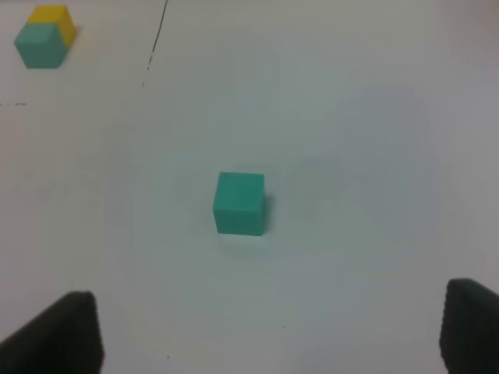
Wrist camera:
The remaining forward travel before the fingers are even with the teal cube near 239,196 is 8.3 inches.
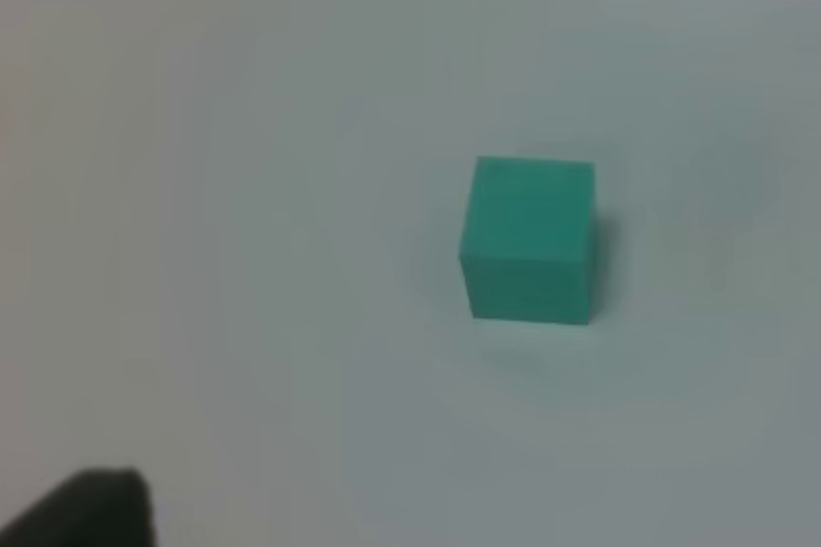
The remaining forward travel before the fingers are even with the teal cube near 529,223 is 8.3 inches.
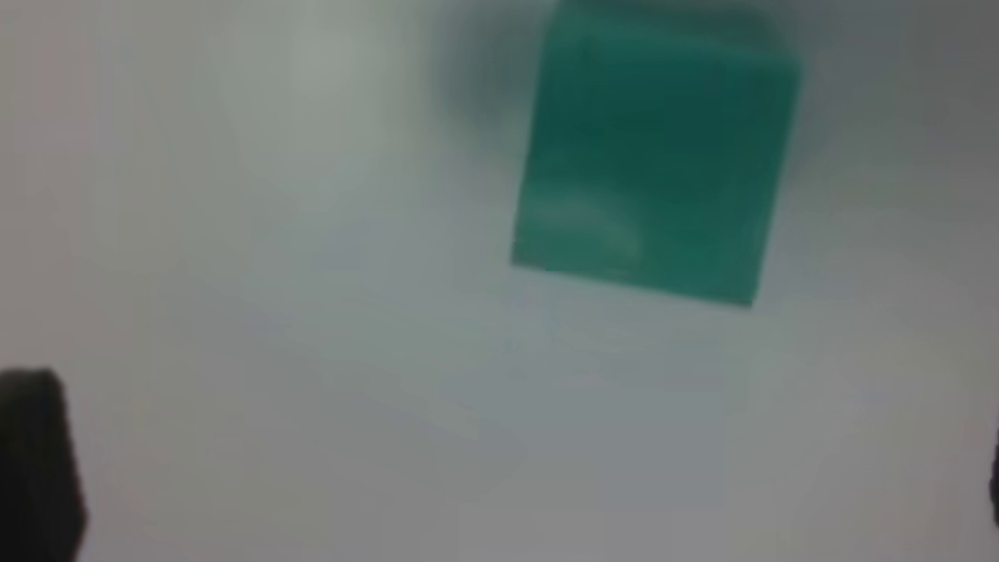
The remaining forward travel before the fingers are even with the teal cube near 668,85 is 2.3 inches.
